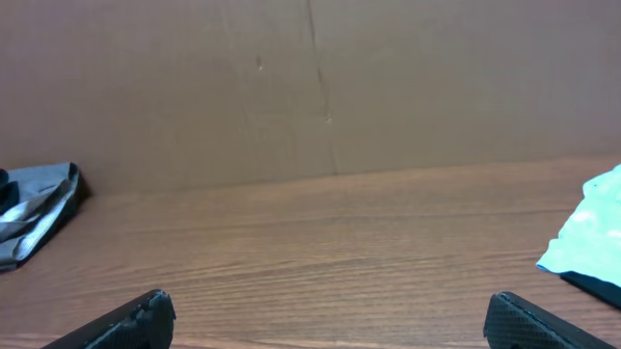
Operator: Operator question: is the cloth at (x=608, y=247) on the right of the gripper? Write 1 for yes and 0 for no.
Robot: 1
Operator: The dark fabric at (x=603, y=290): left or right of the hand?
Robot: right
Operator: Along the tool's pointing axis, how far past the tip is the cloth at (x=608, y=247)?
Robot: 21.1 centimeters
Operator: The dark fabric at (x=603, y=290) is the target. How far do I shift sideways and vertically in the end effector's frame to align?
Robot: right: 24.4 centimeters; down: 13.8 centimeters
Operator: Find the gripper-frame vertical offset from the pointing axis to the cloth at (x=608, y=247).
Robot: down: 12.6 centimeters
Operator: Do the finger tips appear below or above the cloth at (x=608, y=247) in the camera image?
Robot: below
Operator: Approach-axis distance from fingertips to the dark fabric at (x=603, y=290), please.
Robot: 16.2 centimeters
